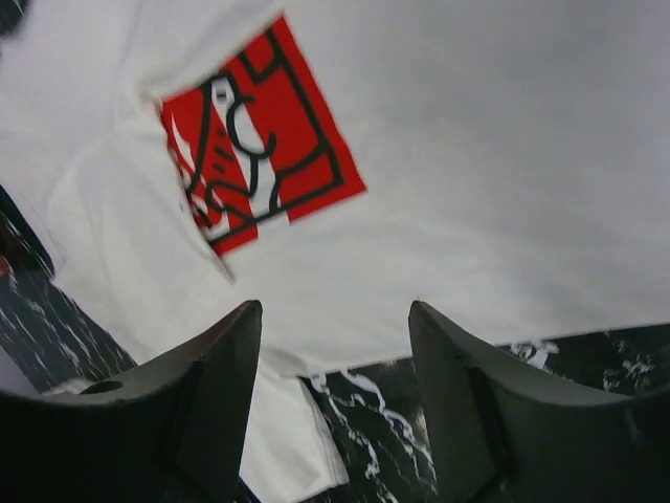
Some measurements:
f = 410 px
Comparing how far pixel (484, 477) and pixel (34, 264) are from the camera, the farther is pixel (34, 264).
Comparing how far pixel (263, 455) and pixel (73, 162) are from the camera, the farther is pixel (263, 455).
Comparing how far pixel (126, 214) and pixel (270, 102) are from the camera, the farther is pixel (126, 214).
